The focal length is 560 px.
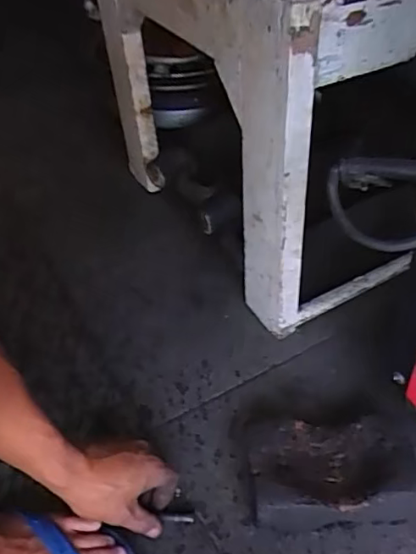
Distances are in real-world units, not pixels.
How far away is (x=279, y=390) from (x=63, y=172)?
2.465ft

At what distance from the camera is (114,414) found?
26.81 inches

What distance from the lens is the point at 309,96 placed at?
531 millimetres

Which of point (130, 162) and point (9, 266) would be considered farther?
point (130, 162)

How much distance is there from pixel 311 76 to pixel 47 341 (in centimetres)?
49.6

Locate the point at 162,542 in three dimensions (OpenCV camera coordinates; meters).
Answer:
(-0.046, 0.271, 0.560)

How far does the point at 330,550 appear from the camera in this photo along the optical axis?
0.54 meters

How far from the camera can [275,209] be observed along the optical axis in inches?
24.05

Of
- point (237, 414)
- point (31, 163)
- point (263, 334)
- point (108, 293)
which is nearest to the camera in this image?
point (237, 414)

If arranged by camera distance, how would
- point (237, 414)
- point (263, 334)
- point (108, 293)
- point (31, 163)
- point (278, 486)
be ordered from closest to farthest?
point (278, 486) < point (237, 414) < point (263, 334) < point (108, 293) < point (31, 163)

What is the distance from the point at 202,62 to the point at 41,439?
75.4 cm

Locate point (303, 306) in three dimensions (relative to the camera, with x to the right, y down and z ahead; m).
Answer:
(0.128, 0.040, 0.737)

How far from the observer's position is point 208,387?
2.281ft

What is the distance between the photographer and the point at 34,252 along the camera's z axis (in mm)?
923

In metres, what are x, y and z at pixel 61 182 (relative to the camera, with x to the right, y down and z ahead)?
(-0.307, -0.199, 1.207)

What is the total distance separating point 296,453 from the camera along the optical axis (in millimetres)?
576

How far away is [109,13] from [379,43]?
0.45m

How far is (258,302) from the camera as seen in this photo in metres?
0.74

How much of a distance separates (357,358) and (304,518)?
9.55 inches

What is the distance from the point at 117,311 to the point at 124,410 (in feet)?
0.54

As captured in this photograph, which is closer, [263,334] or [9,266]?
[263,334]

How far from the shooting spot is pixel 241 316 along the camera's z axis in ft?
2.54
